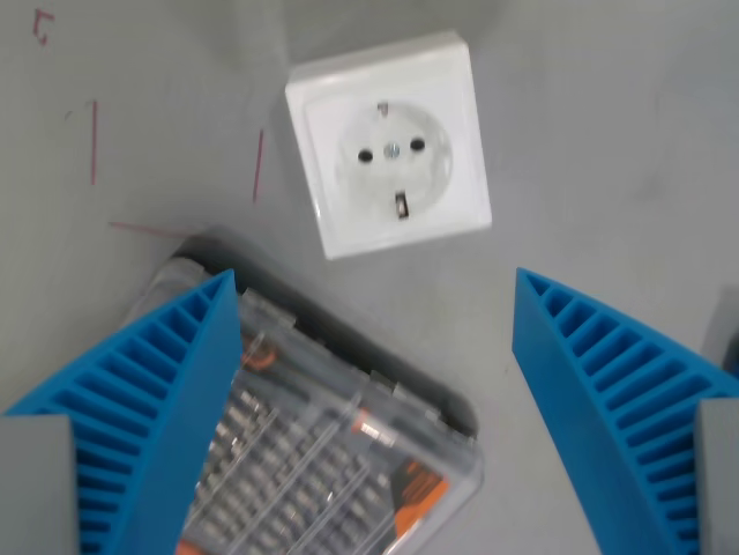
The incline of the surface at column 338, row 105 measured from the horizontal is 2 deg.
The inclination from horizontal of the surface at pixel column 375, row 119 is 45 deg.
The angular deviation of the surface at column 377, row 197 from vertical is 32 deg.
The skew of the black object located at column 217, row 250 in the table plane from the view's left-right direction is 35 deg.
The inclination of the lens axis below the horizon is 67 deg.
